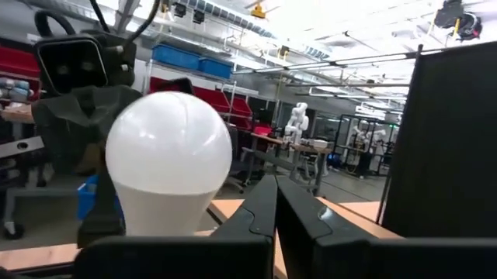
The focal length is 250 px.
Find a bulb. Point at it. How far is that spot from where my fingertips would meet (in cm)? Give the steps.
Where the fingertips would meet: pixel (274, 183), depth ≈ 10.9 cm
Bulb: pixel (168, 147), depth ≈ 10.4 cm
Ahead = object depth - fingertip depth = 10.4 - 10.9 = -0.5 cm
Right of the fingertips ≈ -4.4 cm
Down from the fingertips ≈ -1.5 cm
Total distance = sqrt(ahead^2 + right^2 + down^2) = sqrt((-0.5)^2 + (-4.4)^2 + (-1.5)^2) = 4.7 cm
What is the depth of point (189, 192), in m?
0.108
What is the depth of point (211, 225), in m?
2.660
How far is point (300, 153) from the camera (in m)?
3.897
